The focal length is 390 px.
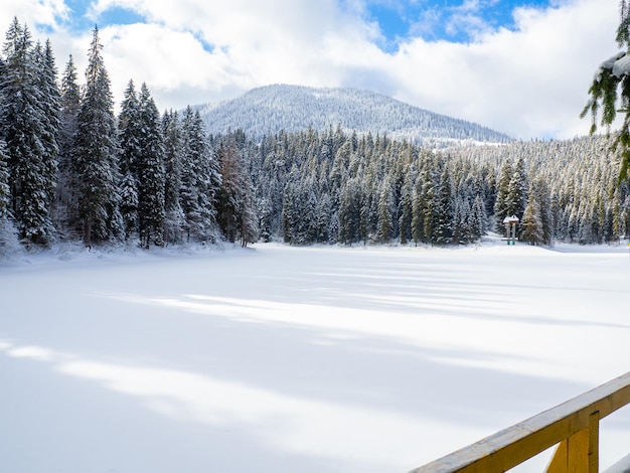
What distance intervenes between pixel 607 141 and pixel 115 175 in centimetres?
3119

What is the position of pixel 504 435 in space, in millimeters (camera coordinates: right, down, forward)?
(715, 749, 1481)

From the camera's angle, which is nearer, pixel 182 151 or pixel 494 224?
pixel 182 151

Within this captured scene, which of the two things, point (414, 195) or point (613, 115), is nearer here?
point (613, 115)

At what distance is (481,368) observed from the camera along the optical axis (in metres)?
5.34

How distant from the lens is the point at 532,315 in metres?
8.98

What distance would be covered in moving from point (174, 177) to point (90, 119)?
822 cm

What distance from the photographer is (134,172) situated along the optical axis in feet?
106

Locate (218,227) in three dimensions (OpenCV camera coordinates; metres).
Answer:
(-10.67, -0.95, 43.62)

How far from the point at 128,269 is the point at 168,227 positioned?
558 inches

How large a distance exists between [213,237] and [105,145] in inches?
552

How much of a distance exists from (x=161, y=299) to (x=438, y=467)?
10648mm

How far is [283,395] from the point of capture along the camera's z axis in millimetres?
4387

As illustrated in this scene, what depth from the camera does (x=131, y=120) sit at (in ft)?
106

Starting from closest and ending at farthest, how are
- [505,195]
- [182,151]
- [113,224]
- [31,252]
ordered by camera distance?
[31,252] < [113,224] < [182,151] < [505,195]

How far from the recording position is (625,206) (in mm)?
12422

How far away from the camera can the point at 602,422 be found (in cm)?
393

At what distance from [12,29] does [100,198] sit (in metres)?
11.7

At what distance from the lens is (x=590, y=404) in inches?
70.2

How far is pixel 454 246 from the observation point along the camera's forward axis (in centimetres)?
6525

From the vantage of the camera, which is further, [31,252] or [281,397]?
[31,252]

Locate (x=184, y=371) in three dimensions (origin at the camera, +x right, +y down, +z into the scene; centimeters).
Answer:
(-168, 175, 507)

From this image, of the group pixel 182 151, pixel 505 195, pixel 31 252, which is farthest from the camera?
pixel 505 195
